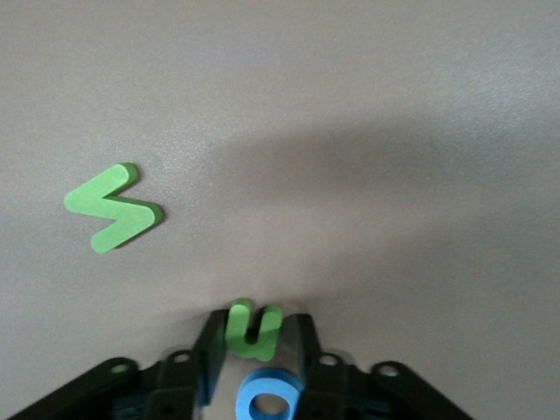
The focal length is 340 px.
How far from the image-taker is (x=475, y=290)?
15.1 centimetres

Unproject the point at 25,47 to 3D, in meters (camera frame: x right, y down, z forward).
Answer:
(-0.107, -0.069, 0.140)

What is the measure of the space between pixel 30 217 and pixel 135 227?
5.2 cm

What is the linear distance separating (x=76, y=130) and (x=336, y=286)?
0.434ft

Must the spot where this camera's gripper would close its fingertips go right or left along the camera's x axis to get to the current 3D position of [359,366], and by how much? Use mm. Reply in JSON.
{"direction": "right", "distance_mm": 46}

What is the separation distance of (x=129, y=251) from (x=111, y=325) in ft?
0.12

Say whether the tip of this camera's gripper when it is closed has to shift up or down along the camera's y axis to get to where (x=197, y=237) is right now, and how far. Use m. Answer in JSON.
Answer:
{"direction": "up", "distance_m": 0.052}

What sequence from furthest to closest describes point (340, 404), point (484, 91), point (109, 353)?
point (109, 353) → point (484, 91) → point (340, 404)

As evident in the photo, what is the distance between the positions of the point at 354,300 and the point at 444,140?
0.08 meters

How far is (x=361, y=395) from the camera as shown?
0.348 feet

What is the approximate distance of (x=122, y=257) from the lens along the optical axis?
153mm

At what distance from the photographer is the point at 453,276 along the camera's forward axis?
0.15m

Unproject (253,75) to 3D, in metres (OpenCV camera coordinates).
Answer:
(-0.012, -0.057, 0.140)

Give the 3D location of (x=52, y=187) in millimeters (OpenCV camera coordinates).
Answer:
(-102, -12, 149)

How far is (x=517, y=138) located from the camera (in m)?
0.14

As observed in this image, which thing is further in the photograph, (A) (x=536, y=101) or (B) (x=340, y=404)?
(A) (x=536, y=101)

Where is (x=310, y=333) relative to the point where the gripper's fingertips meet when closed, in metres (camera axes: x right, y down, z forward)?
(0.022, -0.013, -0.025)

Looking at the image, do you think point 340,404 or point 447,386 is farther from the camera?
point 447,386

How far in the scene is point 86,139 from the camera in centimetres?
14.5

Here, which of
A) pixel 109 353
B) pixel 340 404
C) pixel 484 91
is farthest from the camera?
pixel 109 353

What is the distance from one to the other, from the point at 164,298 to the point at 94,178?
6.1 centimetres

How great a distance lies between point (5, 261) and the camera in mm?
154

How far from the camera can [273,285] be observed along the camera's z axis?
0.15 m

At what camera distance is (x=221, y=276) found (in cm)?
15.3

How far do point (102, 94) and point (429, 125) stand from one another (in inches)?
5.44

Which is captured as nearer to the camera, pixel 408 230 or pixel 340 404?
pixel 340 404

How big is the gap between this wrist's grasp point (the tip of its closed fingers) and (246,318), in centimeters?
2.4
